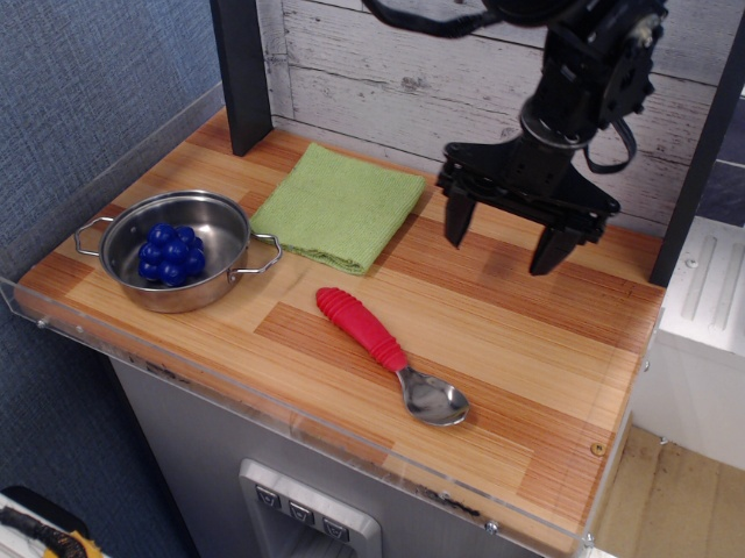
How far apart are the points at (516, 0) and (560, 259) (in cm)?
20.3
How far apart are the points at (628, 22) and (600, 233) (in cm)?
14.4
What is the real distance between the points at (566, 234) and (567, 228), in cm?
0.4
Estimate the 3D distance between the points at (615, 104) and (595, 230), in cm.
9.3
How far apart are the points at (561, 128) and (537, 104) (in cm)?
1.8
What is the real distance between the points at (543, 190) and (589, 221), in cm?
4.2
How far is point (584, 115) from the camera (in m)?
0.34
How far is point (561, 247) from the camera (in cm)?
41.4
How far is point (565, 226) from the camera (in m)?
0.41
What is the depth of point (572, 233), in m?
0.40
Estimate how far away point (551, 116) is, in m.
0.35
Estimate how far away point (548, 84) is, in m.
0.34
